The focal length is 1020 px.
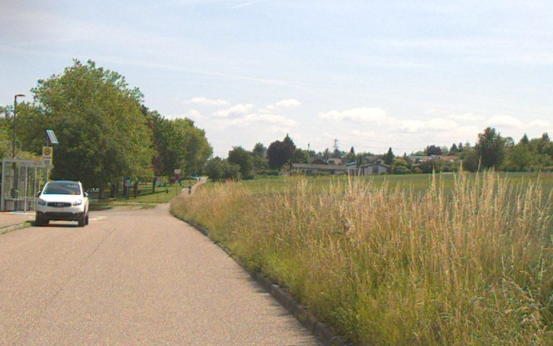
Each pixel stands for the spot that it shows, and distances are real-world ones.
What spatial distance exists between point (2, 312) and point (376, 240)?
14.6 ft

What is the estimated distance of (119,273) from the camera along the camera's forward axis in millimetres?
17082

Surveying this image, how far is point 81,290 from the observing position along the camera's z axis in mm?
14286

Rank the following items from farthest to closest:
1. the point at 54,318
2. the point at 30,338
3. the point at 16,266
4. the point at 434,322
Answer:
the point at 16,266, the point at 54,318, the point at 30,338, the point at 434,322

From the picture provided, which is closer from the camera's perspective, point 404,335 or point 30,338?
point 404,335

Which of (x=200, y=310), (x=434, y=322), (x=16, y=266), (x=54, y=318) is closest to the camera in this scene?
(x=434, y=322)

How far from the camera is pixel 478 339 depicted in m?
6.20

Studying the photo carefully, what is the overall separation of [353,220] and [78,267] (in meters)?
9.22

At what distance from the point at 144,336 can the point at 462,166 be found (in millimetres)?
3703

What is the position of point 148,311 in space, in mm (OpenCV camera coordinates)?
(-1528, 1572, 12057)

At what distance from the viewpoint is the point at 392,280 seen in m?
9.19

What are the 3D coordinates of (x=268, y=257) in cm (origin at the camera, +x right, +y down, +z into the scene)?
(-13, 122, 1559)

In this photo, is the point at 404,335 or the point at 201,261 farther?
the point at 201,261

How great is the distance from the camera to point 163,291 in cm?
1452

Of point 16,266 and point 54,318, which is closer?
point 54,318

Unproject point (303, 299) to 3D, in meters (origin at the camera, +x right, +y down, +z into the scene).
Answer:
(0.31, 1.45, 12.35)

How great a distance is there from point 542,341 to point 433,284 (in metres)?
2.61

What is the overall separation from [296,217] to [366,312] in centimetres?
580

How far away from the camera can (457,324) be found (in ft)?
22.0

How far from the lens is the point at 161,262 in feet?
64.7

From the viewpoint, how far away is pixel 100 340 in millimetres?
9752

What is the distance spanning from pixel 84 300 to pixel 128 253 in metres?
8.97

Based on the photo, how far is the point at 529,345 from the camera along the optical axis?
17.8 feet
